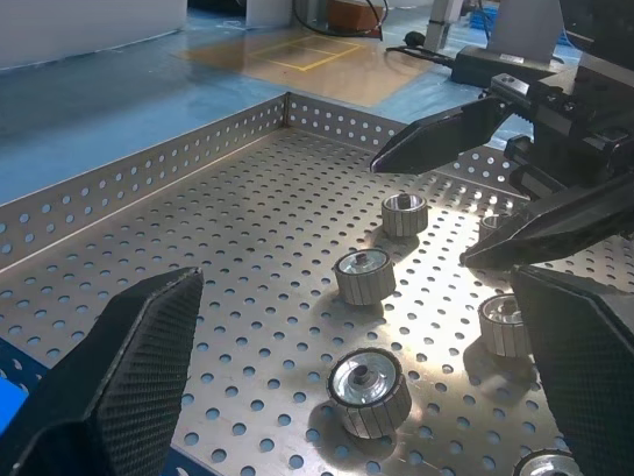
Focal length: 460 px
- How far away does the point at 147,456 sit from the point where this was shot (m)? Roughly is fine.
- The point at 147,456 sits about 0.07m away.
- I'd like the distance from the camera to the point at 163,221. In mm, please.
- 337mm from the camera.
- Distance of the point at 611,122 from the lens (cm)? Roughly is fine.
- It's roughly 21cm from the lens.
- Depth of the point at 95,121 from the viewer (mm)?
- Roughly 481mm.
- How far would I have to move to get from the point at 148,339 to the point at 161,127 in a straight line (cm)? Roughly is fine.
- Around 46cm, point to point.
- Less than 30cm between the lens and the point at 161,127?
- no
